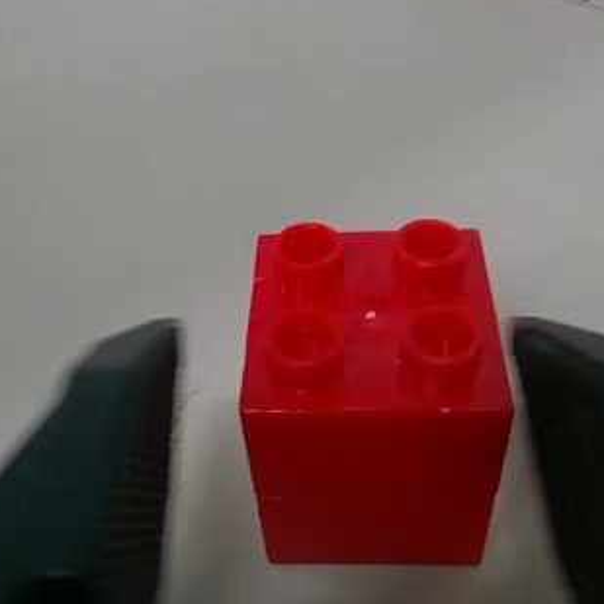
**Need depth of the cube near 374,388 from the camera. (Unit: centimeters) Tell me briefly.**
Measured from the camera, the cube near 374,388 is 8.9 centimeters away.

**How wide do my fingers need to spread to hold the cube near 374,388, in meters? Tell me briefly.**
From the image, the width of the cube near 374,388 is estimated at 0.031 meters.

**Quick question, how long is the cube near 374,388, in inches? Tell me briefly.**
Judging from the image, the cube near 374,388 is about 1.8 inches long.

